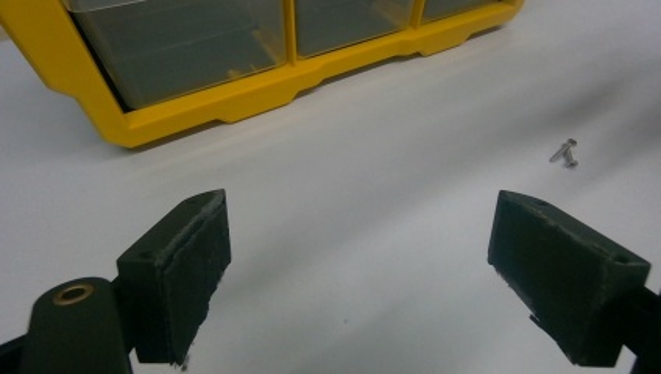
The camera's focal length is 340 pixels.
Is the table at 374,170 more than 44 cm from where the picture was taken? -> no
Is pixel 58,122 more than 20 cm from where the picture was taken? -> yes
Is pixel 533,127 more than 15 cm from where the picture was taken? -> yes
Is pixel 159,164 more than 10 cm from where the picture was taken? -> yes
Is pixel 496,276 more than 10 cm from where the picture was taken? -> yes
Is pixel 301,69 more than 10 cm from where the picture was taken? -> yes
